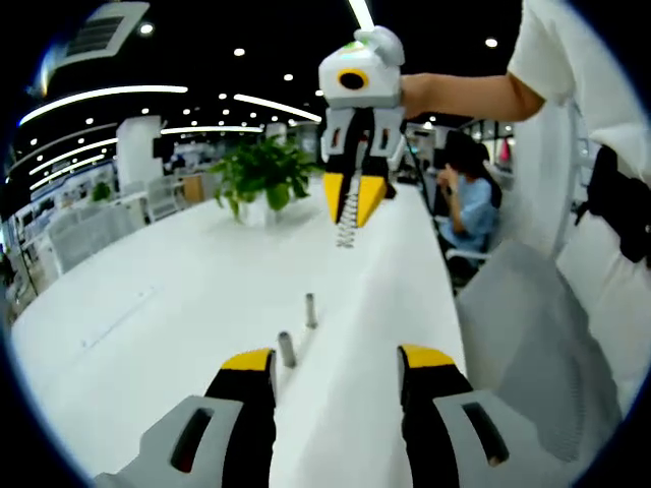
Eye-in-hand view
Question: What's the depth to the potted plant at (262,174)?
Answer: 0.598 m.

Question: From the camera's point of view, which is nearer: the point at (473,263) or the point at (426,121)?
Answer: The point at (473,263).

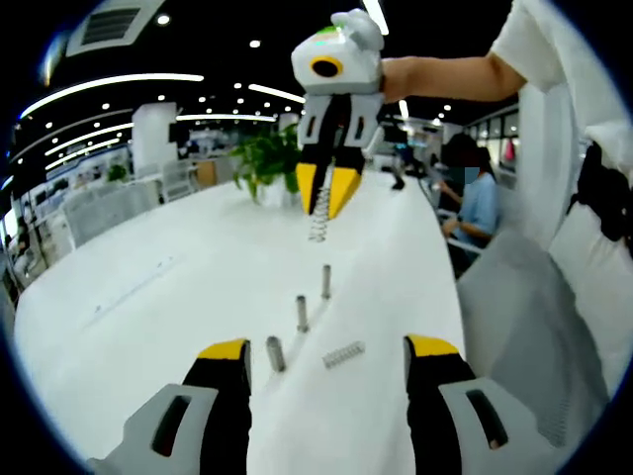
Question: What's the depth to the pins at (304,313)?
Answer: 0.252 m.

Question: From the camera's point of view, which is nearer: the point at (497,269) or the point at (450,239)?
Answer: The point at (497,269).

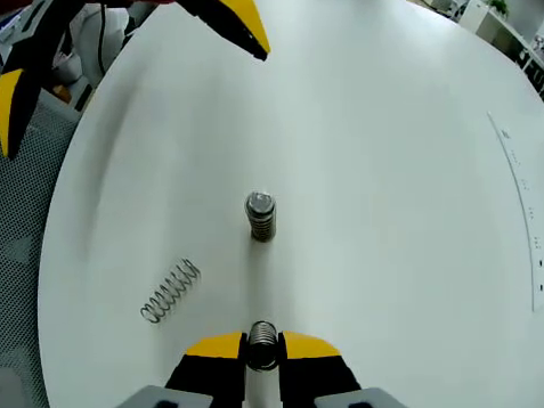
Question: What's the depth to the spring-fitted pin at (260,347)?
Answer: 0.096 m.

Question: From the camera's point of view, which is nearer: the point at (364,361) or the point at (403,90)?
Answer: The point at (364,361).

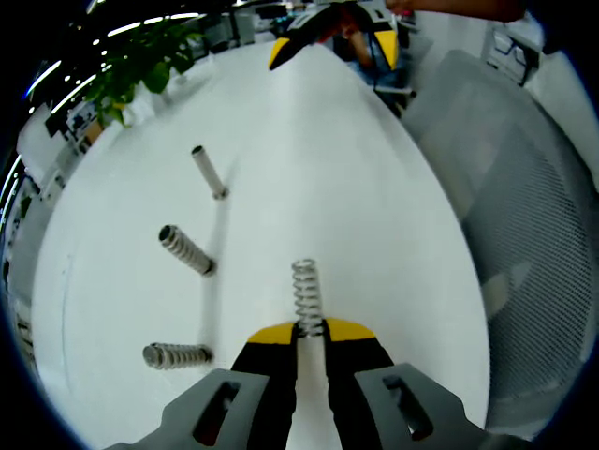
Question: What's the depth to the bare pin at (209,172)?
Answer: 0.152 m.

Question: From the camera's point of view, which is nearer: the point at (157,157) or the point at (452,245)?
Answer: The point at (452,245).

